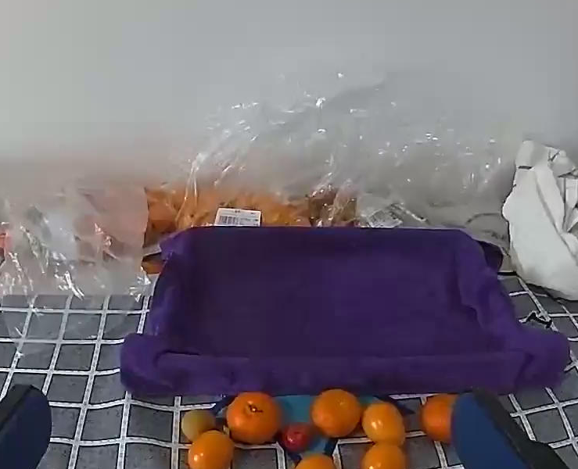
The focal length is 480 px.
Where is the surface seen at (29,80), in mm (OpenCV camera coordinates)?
(-348, -213, 561)

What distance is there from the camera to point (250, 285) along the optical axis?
1.682 ft

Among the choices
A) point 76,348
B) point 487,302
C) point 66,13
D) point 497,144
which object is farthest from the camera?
point 497,144

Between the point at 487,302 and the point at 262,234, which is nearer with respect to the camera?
the point at 487,302

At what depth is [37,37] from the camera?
53.4 centimetres

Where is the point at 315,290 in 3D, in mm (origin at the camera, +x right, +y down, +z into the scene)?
(28, 59, 508)

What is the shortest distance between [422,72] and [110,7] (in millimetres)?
425

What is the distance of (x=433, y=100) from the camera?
0.649 meters

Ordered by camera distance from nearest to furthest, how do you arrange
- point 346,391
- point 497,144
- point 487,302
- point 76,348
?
1. point 346,391
2. point 76,348
3. point 487,302
4. point 497,144

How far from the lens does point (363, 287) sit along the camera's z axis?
51.6cm

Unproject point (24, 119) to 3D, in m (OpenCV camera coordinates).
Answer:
(-0.367, -0.166, 0.587)

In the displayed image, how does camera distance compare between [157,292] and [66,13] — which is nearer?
[157,292]

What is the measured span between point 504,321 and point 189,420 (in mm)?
304

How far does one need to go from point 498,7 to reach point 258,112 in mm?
381

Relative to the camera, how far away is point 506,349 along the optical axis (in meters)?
0.398

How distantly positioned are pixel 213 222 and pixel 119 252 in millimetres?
132

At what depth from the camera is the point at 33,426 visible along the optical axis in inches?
3.50

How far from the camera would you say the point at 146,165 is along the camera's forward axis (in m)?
0.647

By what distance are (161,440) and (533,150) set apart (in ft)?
2.170

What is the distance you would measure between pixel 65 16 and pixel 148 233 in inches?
12.23

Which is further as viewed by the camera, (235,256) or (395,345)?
(235,256)

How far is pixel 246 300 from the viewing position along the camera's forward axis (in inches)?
19.41

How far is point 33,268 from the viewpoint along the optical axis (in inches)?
18.58
